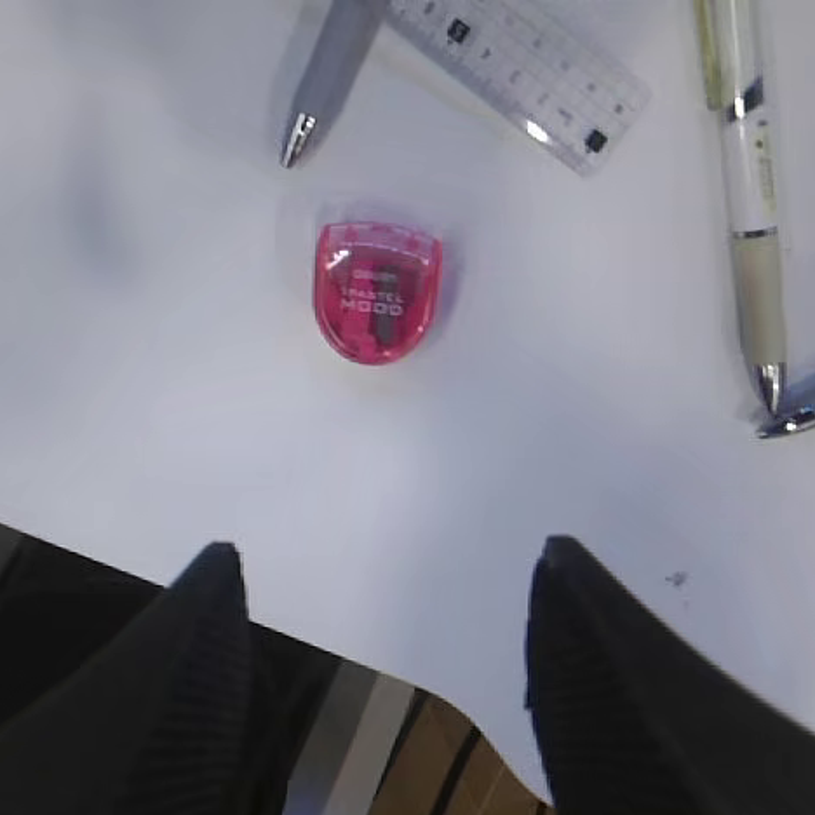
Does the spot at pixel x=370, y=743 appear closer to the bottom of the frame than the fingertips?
yes
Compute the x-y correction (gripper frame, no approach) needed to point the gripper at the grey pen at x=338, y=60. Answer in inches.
0.4 to the left, 2.2 up
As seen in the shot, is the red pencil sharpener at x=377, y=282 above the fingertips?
yes
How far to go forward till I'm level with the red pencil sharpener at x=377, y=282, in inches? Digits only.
5.4
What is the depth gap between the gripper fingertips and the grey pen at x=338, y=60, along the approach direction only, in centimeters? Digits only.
15.9
